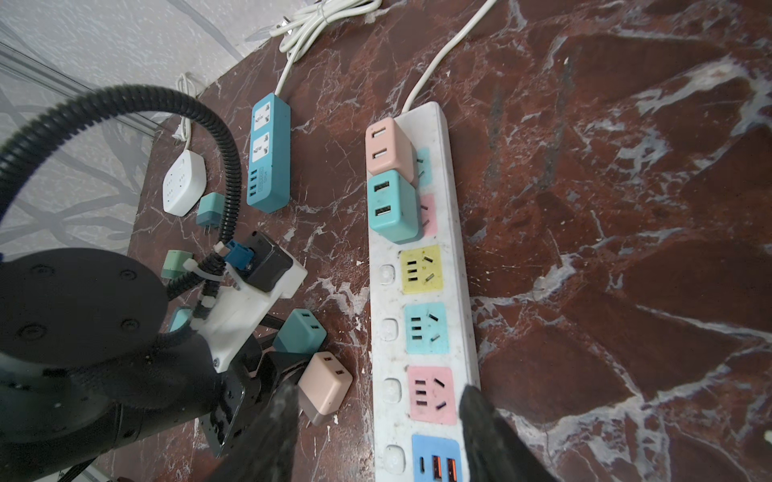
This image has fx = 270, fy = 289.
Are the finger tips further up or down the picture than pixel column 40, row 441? up
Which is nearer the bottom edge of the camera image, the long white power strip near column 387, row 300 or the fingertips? the fingertips
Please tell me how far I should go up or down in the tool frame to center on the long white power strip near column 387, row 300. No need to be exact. 2 inches down
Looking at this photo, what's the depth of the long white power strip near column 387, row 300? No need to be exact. 9 inches
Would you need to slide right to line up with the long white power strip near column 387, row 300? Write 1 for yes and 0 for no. 1
